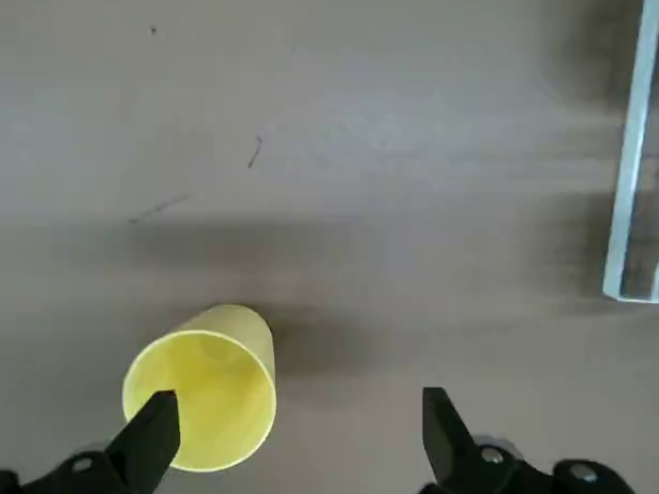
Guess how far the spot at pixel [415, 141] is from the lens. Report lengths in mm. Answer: 269 mm.
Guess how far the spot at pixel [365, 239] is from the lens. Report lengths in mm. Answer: 278 mm.
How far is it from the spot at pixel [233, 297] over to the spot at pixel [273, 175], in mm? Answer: 87 mm.
